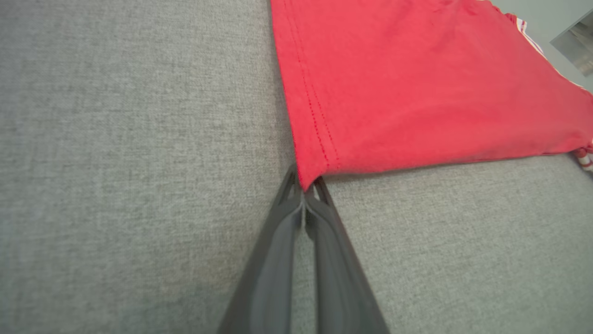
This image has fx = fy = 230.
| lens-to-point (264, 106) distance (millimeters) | 114 |
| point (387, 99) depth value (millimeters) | 142 |
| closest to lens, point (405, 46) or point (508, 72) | point (405, 46) |
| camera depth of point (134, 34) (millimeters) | 112 |
